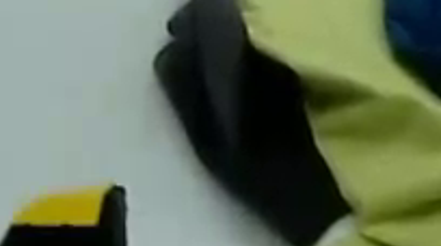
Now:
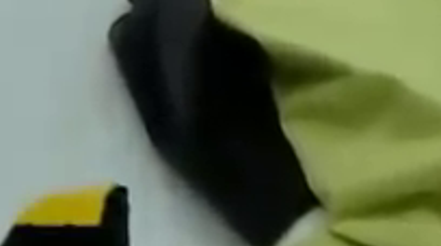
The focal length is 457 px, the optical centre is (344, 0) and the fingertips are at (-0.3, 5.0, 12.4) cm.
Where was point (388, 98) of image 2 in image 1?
[408, 116]
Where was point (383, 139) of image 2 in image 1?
[405, 152]
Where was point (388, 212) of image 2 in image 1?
[411, 216]
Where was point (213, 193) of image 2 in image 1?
[256, 202]
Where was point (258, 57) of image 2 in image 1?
[292, 82]
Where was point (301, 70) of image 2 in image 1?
[330, 93]
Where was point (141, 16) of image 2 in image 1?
[185, 46]
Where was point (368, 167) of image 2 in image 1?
[393, 177]
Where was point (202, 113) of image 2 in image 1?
[244, 132]
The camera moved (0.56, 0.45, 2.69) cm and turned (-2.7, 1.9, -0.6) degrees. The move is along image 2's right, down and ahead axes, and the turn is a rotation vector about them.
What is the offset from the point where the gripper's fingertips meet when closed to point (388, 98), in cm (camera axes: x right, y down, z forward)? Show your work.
Same point in image 1: (408, 116)
Lens distortion: small
Without the rotation = (408, 116) rotated by (2.7, -1.9, 0.6) degrees = (391, 93)
Disparity in y = 93 - 98 = -5 px, too small to triangulate
Estimated depth ≈ 20.5 cm
Right of the camera = (x - centre x) * depth / focal length = (388 - 344) * 20.5 / 457 = 2.0 cm
Down from the camera = (y - centre y) * depth / focal length = (98 - 0) * 20.5 / 457 = 4.4 cm
Offset = (right, down, depth) - fingertips = (2.0, 4.4, 20.5) - (-0.3, 5.0, 12.4) = (2.3, -0.6, 8.1) cm
Between the fingers? no
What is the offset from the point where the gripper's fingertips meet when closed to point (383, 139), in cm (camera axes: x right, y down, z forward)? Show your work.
Same point in image 1: (405, 152)
Lens distortion: too large to triangulate
Estimated depth ≈ 20.1 cm
Right of the camera ≈ 1.8 cm
Down from the camera ≈ 6.4 cm
Offset = (right, down, depth) - fingertips = (1.8, 6.4, 20.1) - (-0.3, 5.0, 12.4) = (2.1, 1.4, 7.7) cm
Between the fingers? no
